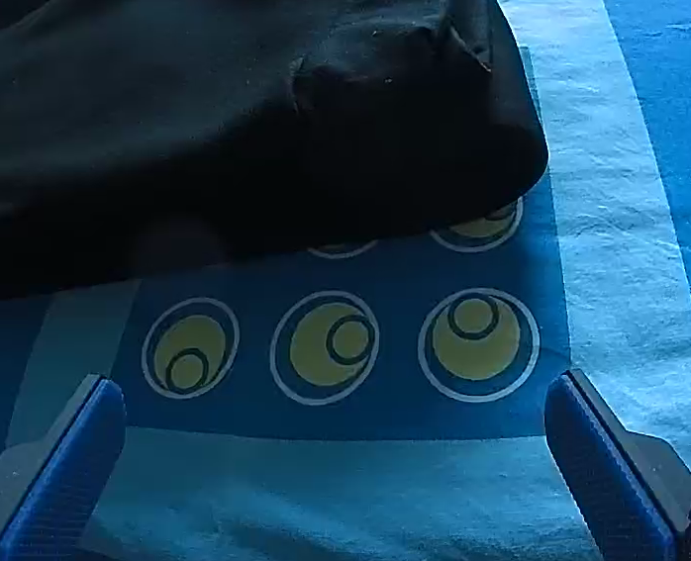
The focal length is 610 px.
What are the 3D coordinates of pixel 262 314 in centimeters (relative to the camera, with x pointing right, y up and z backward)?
(-2.4, -1.0, -17.6)

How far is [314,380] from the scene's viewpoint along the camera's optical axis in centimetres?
16.2

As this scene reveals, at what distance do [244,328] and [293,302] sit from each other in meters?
0.016

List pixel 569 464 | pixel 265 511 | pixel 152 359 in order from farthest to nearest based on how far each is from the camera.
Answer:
pixel 152 359
pixel 265 511
pixel 569 464

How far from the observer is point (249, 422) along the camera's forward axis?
0.160 meters

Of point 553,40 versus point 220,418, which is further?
point 553,40

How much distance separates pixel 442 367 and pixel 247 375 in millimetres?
54

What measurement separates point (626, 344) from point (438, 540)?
6.8cm

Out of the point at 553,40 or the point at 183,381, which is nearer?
the point at 183,381

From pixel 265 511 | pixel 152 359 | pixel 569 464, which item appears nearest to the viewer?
pixel 569 464

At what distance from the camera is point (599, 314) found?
0.498ft

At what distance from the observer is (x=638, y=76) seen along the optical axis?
0.190m

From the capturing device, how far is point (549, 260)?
0.536ft

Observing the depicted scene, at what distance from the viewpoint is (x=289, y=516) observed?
0.144 m

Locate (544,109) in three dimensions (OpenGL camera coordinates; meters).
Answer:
(0.068, 0.057, -0.192)

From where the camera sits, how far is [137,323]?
18.5cm

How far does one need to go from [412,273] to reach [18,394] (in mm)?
135

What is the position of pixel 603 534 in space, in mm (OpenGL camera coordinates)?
(42, -43, -87)

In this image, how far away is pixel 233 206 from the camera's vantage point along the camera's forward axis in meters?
0.178

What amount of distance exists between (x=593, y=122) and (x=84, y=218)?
0.172 m

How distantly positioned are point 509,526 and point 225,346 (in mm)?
93

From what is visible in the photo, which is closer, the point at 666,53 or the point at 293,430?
the point at 293,430

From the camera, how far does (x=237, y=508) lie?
5.83 inches
